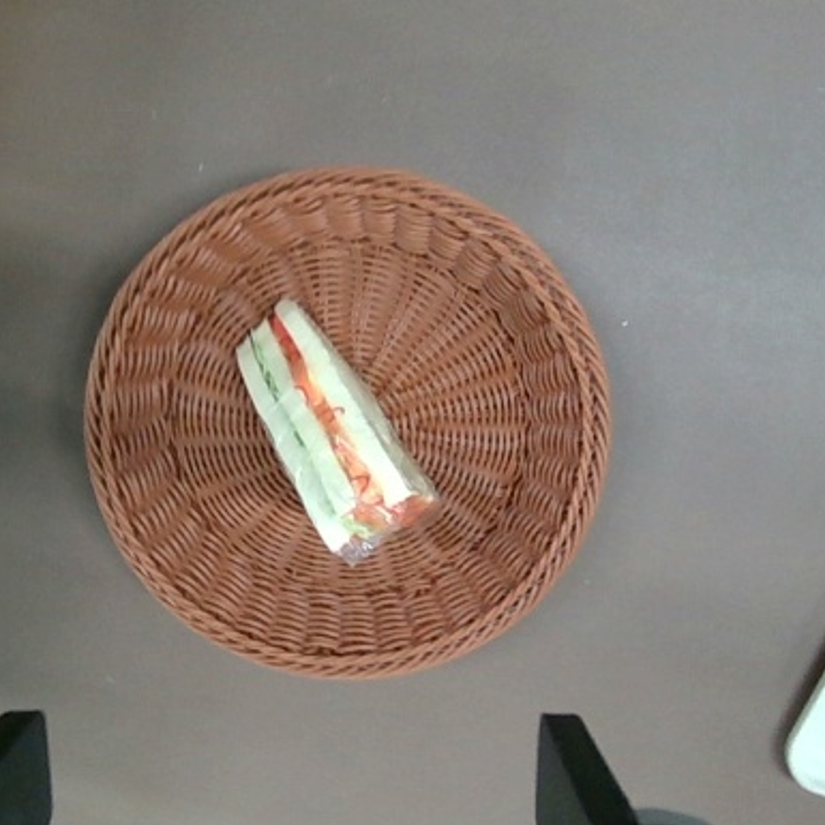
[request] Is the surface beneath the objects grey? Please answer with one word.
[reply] Yes
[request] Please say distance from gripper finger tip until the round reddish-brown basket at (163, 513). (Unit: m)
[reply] 0.358
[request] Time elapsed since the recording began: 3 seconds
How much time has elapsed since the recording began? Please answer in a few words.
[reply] 3 seconds
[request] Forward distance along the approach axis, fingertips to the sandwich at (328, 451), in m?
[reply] 0.256
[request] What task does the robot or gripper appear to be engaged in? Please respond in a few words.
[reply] Picking or placing a sandwich
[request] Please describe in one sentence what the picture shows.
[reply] A wrapped sandwich lies in a round, brown woven basket on a grey surface, with dark gripper fingers visible at the lower edge and part of a white object at the right.
